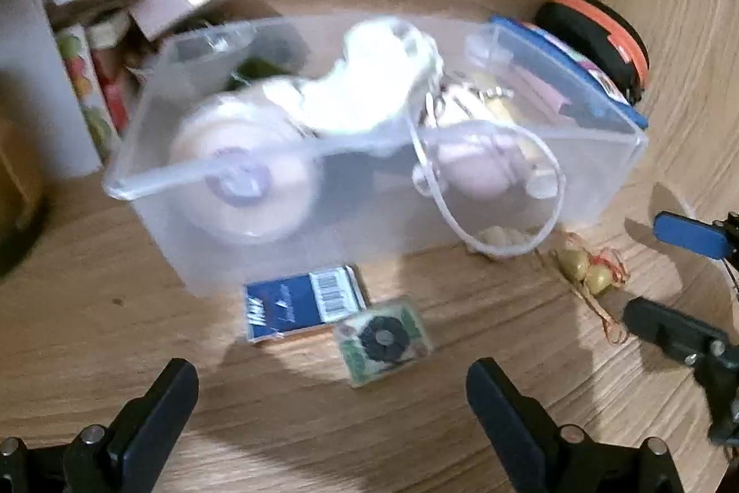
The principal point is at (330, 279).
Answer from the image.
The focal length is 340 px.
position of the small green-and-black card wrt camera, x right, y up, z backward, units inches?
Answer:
[0.7, -1.1, -5.0]
